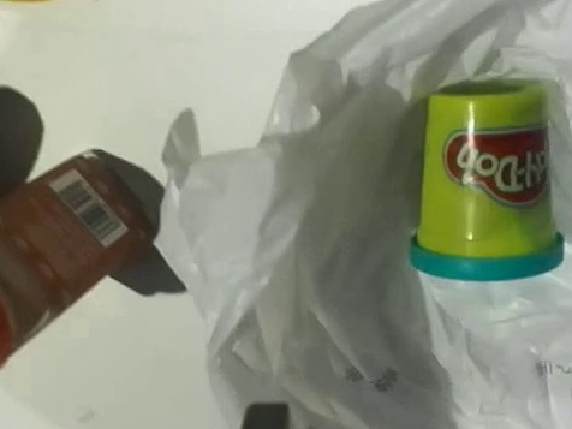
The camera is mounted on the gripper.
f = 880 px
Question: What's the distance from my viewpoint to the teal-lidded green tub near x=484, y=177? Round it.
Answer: 27 centimeters

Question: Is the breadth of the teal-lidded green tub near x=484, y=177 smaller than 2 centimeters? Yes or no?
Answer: no

